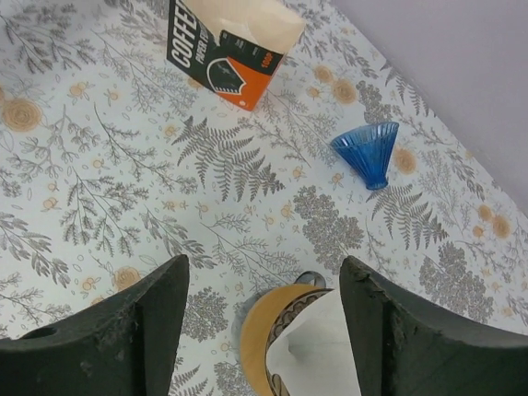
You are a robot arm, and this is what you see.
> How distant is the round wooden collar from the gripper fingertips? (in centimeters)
21.0
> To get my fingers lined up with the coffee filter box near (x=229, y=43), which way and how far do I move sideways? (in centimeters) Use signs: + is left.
3.5
